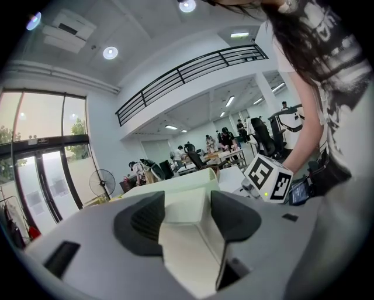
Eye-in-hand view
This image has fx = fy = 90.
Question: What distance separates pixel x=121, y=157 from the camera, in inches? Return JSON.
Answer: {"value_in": 113.5}

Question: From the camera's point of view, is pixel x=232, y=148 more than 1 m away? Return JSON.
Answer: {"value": true}

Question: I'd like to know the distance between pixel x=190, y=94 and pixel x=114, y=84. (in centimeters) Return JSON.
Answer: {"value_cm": 361.1}

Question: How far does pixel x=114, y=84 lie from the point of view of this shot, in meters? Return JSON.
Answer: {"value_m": 2.716}

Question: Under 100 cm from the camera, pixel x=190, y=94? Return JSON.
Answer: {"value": false}

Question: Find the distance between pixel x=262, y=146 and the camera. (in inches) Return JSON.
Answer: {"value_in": 55.9}

